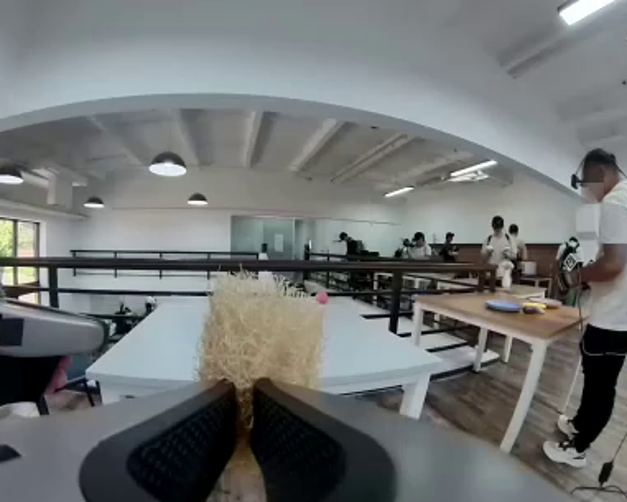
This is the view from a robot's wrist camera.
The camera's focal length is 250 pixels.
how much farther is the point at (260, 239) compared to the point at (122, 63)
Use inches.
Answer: About 177.4 in
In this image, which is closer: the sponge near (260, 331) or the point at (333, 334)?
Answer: The sponge near (260, 331)
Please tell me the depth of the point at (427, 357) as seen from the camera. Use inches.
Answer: About 30.6 in
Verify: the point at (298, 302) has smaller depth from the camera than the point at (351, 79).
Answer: Yes
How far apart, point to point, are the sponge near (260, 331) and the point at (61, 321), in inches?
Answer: About 5.3 in
